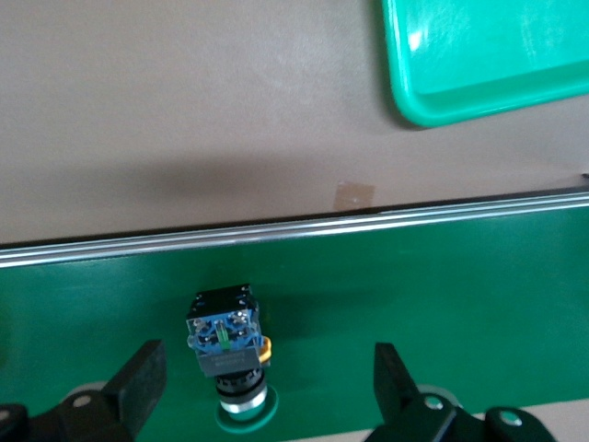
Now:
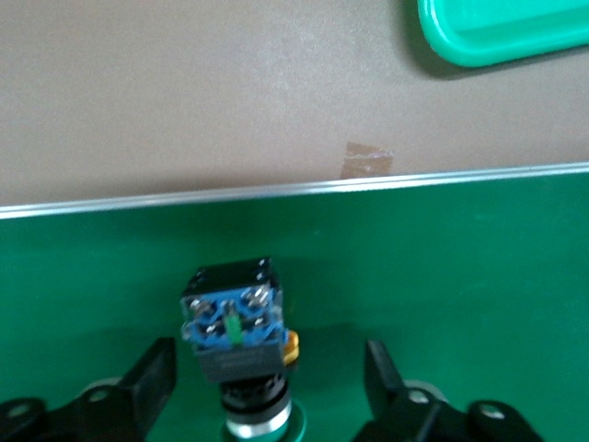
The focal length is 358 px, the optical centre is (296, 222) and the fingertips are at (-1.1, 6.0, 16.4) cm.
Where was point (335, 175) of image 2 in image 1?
[329, 205]
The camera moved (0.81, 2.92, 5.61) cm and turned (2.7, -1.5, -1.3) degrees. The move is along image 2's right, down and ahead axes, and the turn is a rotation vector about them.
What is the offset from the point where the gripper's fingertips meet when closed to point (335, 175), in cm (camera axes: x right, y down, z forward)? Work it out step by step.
Match in image 1: (329, 205)
Lens distortion: small
Corrected for the turn = (329, 205) rotated by (-2.7, 1.5, 1.3) degrees = (339, 223)
Shift in y = 223 - 175 = 48 px
Pixels from centre = 223 - 222 = 1 px
Depth = (focal length * move down - pixels from centre * move ahead) / shift = (358 * 2.92 - 1 * 5.61) / 48 = (1045.36 - 5.61) / 48 = 1039.75 / 48 = 21.7 cm
Right of the camera = (x - centre x) * depth / focal length = (335 - 296) * 21.7 / 358 = 2.4 cm
Down from the camera = (y - centre y) * depth / focal length = (175 - 222) * 21.7 / 358 = -2.8 cm
Offset = (right, down, depth) - fingertips = (2.4, -2.8, 21.7) - (-1.1, 6.0, 16.4) = (3.5, -8.8, 5.3) cm
Is that point where the fingertips would close? no
